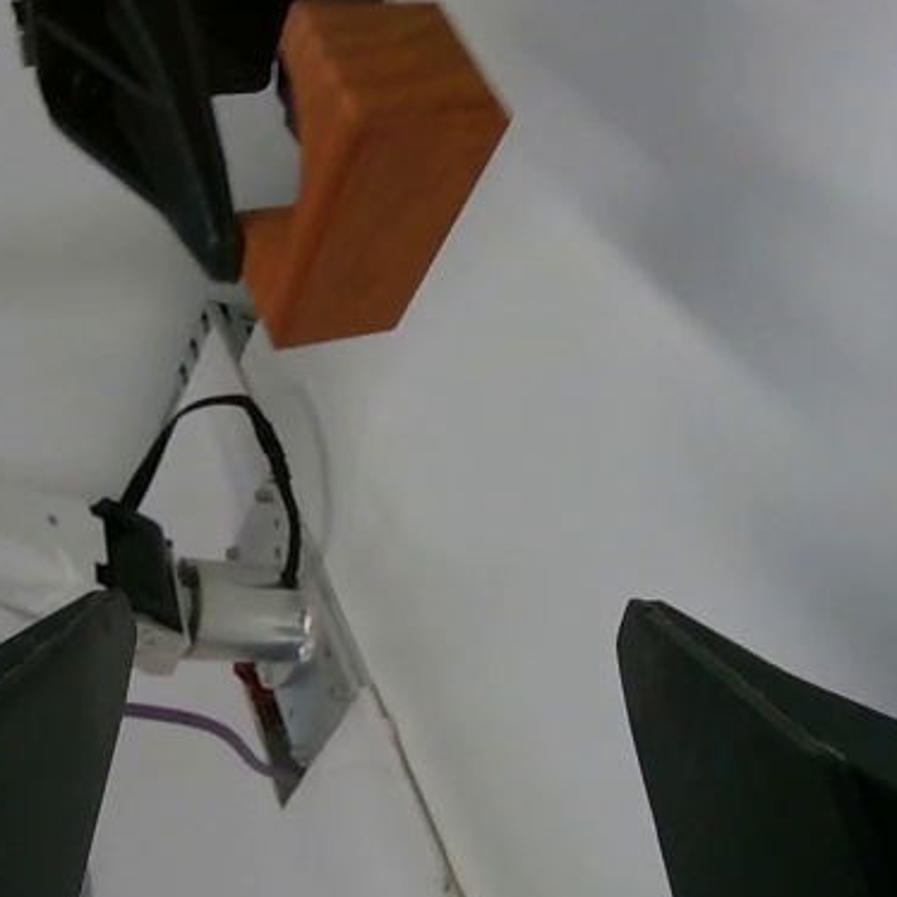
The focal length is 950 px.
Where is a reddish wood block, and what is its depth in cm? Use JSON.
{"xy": [399, 113], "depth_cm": 14.9}
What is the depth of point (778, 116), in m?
0.37
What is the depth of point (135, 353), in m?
0.89
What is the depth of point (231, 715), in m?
0.70
